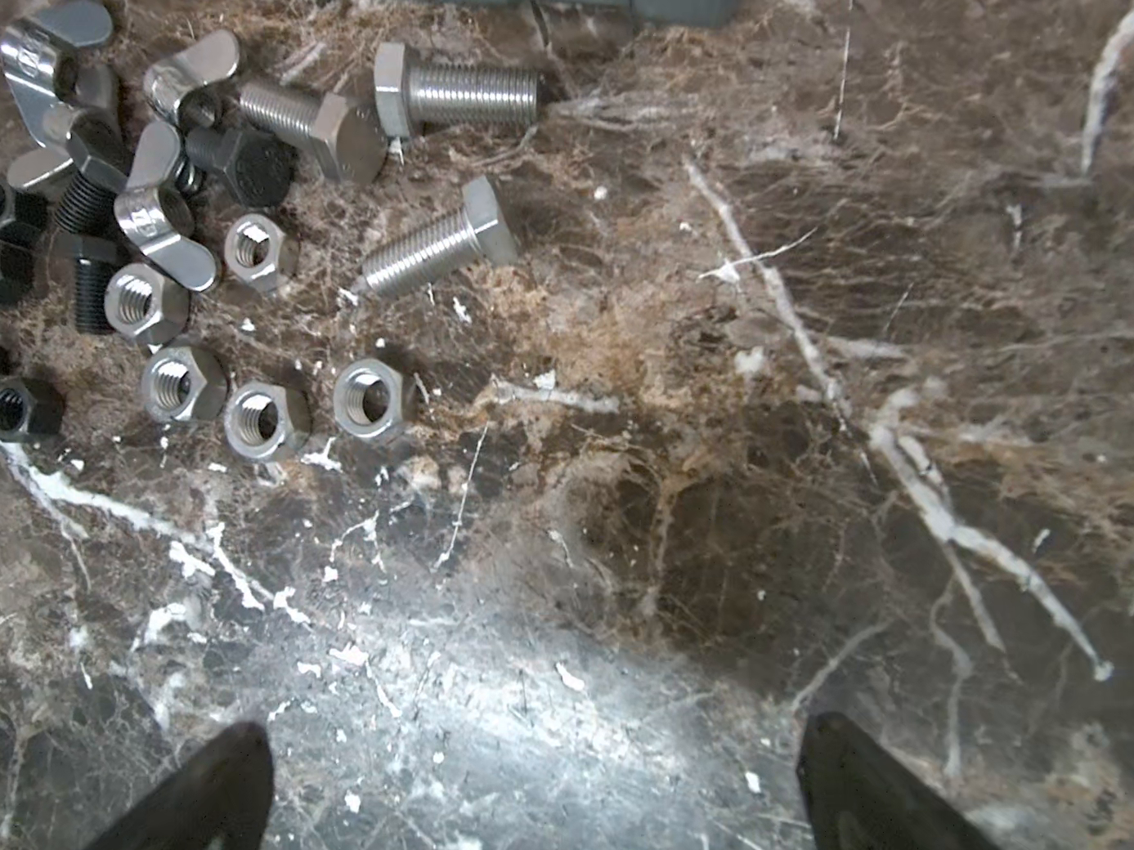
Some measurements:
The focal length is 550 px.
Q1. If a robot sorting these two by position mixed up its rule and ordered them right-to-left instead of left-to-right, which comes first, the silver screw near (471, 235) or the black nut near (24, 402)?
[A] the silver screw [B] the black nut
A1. A

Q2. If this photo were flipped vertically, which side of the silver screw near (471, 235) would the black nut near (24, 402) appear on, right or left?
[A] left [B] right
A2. A

